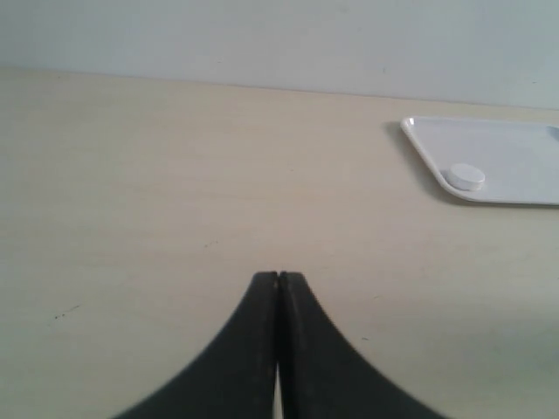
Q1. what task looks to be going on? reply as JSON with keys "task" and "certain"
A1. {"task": "unclear, possibly picking up or placing a small round white object", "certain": false}

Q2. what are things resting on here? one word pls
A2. Table

Q3. I'm trying to tell which is farther from the camera, the spot at pixel (139, 389) or the cap at (465, 178). Tell me briefly.
A3. The cap at (465, 178) is deeper.

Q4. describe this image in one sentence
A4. A dark pointed gripper reaches in from the bottom over a mostly bare, pale wood-look surface, with a shallow white tray holding a small round white object at the upper right.

